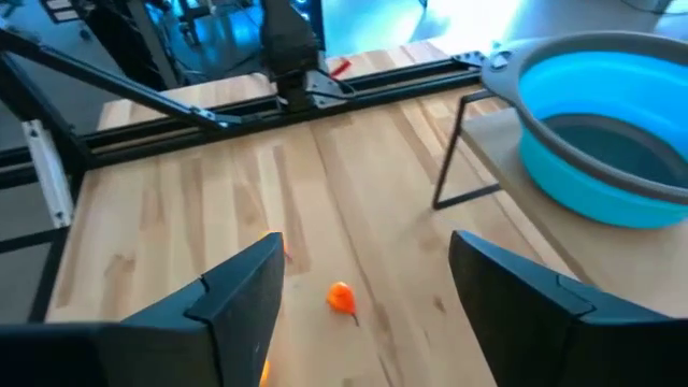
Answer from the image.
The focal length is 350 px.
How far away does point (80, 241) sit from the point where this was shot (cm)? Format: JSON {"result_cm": 47.6}
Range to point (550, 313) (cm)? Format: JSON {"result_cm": 6.3}
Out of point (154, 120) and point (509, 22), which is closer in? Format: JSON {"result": "point (154, 120)"}
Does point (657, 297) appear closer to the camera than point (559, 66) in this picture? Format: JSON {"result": true}
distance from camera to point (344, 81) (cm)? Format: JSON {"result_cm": 65.4}
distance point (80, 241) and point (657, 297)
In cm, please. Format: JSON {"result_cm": 62.5}
